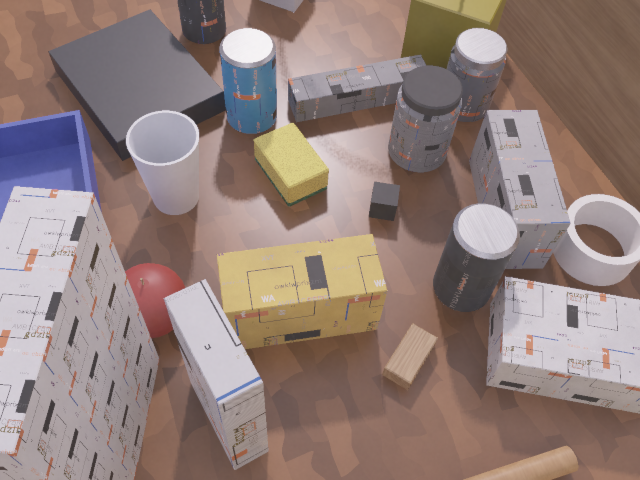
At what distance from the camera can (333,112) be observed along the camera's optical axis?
0.909m

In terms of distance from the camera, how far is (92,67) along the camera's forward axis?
894 mm

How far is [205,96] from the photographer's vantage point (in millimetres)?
874

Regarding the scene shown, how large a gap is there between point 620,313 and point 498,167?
0.200 m

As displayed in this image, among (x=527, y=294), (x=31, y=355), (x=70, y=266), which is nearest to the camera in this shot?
(x=31, y=355)

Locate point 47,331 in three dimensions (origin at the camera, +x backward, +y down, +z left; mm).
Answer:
(-416, 55, 165)

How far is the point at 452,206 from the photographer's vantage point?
842 millimetres

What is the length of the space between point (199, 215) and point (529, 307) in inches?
15.30

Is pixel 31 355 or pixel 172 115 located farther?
pixel 172 115

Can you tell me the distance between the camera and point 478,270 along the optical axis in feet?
2.242

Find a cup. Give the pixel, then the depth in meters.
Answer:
(167, 146), 0.800 meters

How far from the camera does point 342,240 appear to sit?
701mm

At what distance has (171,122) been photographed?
77.2 cm

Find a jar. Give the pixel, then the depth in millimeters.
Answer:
(425, 118), 783 millimeters

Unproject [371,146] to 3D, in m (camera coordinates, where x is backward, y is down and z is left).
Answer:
(-0.888, -0.121, -0.066)

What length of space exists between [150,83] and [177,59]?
0.054 metres

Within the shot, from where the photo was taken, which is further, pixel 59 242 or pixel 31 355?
pixel 59 242

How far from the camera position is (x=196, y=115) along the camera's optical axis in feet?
2.893

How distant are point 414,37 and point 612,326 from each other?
0.467 m
